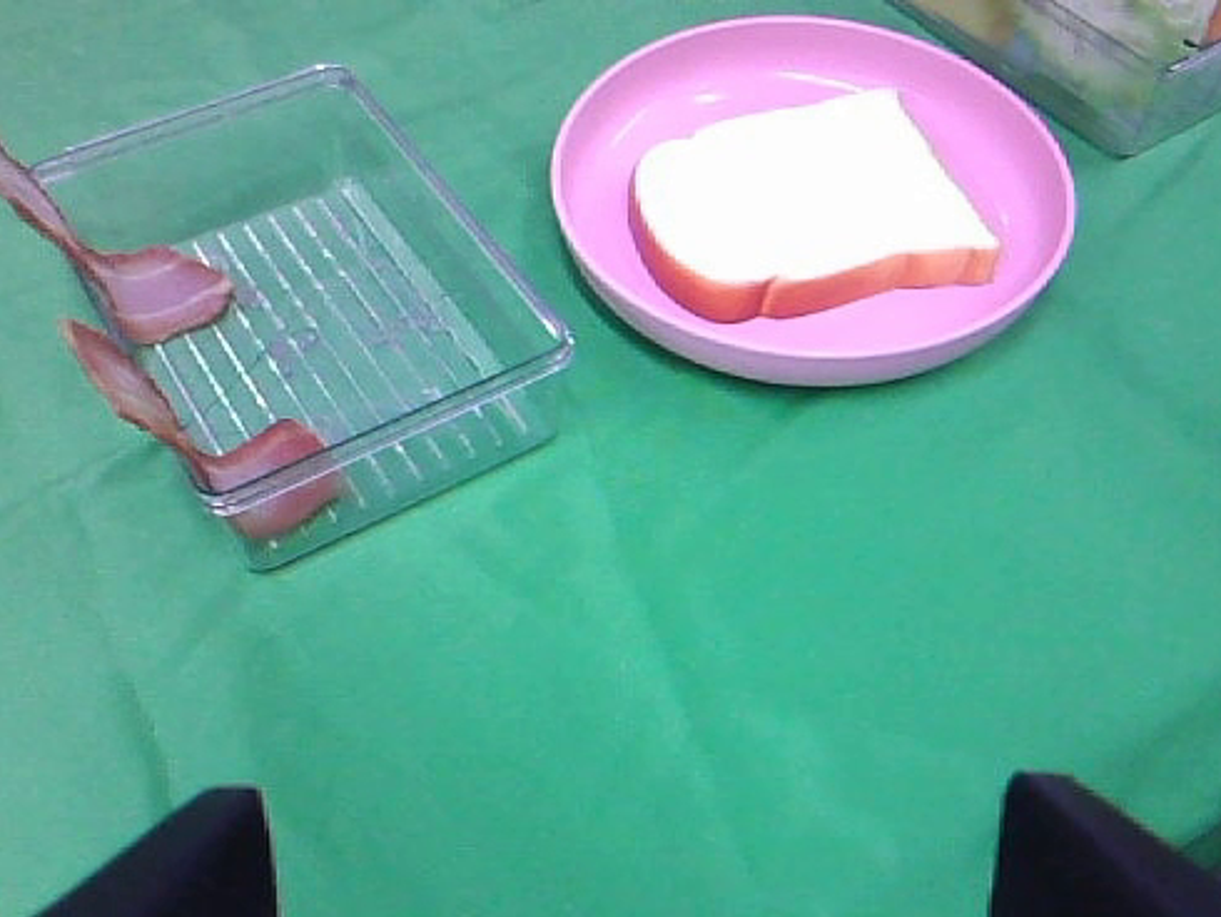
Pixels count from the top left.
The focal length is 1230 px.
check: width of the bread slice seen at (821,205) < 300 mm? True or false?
true
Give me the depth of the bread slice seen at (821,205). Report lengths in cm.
About 49.3 cm from the camera.
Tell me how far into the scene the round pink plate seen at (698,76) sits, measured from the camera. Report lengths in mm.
Looks like 553 mm.
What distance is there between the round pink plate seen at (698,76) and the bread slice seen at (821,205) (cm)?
I get 10.6 cm.
